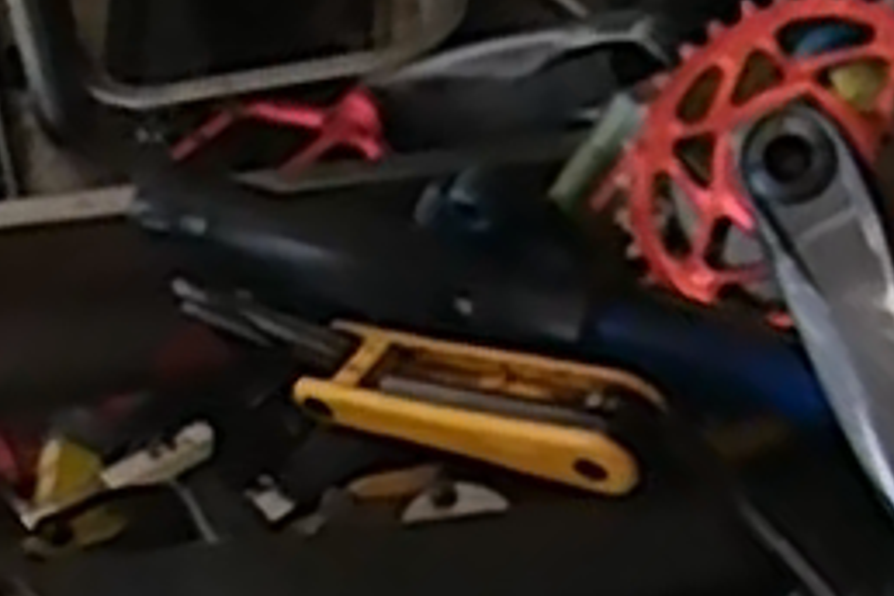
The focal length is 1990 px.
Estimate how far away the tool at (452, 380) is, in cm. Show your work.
Edges: (175, 293), (664, 417)
Actual size parallel to the image plane ≈ 17.4 cm
Size in the image = √((664 − 175)² + (417 − 293)²) = 504 px
Distance from the camera = focal length × actual size ÷ size in the image = 1990 × 17.4 ÷ 504 = 68.7 cm
